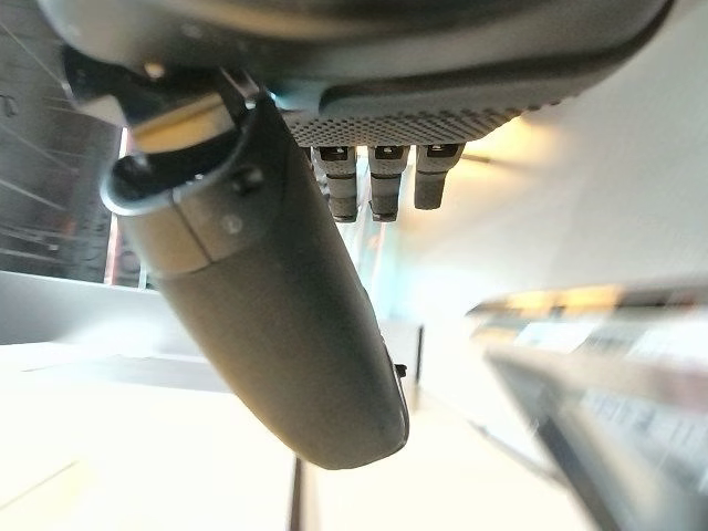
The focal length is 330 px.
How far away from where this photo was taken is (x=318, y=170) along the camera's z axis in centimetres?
14.5

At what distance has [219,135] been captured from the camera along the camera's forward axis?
5.2cm

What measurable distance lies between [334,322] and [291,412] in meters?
0.028

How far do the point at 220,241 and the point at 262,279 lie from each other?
0.034 feet

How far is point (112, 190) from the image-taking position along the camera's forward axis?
0.066 metres

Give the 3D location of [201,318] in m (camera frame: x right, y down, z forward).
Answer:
(-0.030, 0.008, 0.066)

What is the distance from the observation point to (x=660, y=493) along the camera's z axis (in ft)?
0.727

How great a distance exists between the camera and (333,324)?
76mm

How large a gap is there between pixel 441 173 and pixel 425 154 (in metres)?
0.021

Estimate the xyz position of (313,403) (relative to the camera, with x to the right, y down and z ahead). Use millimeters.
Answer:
(-10, 32, 84)

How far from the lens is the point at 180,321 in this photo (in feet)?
0.246

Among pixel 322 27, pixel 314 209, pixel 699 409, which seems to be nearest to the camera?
pixel 322 27

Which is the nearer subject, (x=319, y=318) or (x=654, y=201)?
(x=319, y=318)

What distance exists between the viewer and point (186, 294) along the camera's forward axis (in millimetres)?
63

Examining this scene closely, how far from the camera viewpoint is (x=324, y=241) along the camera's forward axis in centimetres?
6.9

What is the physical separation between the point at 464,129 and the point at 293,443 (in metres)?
0.097

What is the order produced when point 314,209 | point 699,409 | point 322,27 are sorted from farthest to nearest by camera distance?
point 699,409 > point 314,209 > point 322,27

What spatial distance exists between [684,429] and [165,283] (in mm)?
302

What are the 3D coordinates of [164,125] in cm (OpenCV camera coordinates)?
(-2.9, -2.3, 5.1)

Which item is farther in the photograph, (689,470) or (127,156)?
(689,470)

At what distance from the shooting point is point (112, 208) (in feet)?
0.213

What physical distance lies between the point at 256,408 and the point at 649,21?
0.349ft
